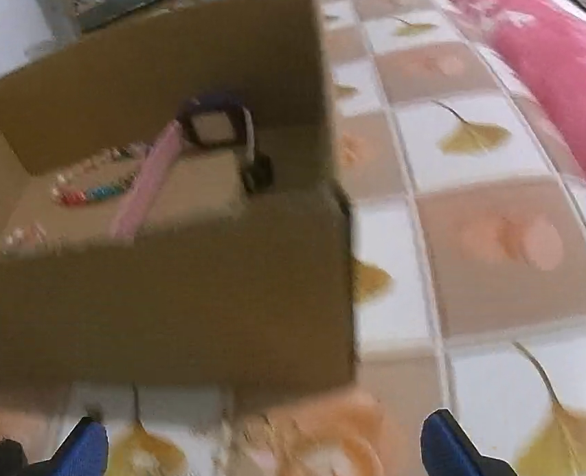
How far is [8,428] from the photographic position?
0.18 meters

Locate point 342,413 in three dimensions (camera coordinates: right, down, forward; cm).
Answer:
(2.2, 7.4, 16.9)

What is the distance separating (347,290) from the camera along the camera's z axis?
11.6 centimetres

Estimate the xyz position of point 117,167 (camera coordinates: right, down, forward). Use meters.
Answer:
(-0.143, -0.062, 0.325)

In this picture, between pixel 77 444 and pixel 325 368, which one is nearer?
pixel 77 444

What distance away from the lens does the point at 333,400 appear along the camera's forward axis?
17.4 cm

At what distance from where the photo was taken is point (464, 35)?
1.191ft

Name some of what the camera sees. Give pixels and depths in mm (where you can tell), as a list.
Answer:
- beaded bracelet (94, 194)
- dark watch (217, 127): 310 mm
- box (128, 306): 125 mm
- pink-strapped watch (152, 183): 288 mm

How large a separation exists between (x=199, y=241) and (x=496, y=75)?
31.3cm

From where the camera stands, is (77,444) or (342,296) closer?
(77,444)

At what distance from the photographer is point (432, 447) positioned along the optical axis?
9.9cm

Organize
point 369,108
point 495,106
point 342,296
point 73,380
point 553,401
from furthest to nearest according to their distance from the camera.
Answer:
point 369,108, point 495,106, point 73,380, point 553,401, point 342,296

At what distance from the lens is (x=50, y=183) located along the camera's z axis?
1.104 ft

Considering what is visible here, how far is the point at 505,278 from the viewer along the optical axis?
0.627ft

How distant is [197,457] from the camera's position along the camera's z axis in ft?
0.54

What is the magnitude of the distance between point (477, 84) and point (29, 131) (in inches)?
14.91

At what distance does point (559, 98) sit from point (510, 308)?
0.24m

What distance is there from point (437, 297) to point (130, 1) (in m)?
1.37
